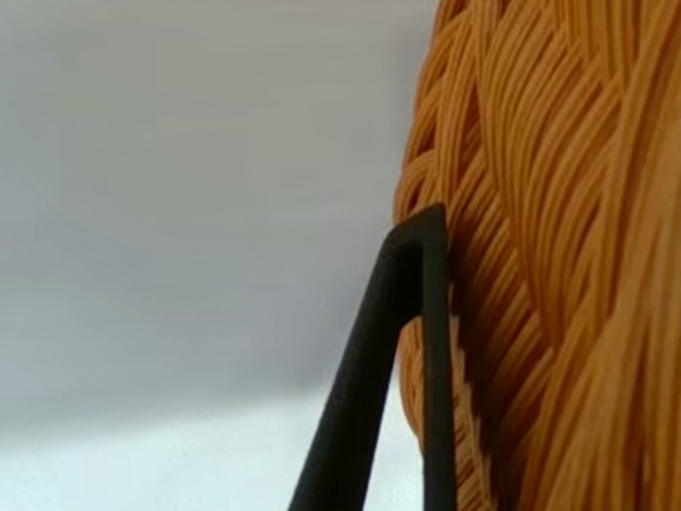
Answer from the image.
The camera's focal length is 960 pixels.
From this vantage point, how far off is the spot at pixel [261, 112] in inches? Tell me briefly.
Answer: About 8.0 in from the camera.
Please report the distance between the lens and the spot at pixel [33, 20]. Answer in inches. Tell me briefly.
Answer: The spot at pixel [33, 20] sits about 6.9 in away.
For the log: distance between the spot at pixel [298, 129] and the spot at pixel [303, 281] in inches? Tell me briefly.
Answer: ~1.6 in
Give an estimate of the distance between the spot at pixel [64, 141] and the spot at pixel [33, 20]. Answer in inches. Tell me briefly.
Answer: Around 1.0 in.
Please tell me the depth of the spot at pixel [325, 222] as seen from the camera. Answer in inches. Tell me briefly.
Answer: 8.9 in from the camera.
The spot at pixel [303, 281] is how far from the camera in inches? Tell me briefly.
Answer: Around 9.2 in.
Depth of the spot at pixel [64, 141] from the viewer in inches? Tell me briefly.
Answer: Roughly 7.5 in.
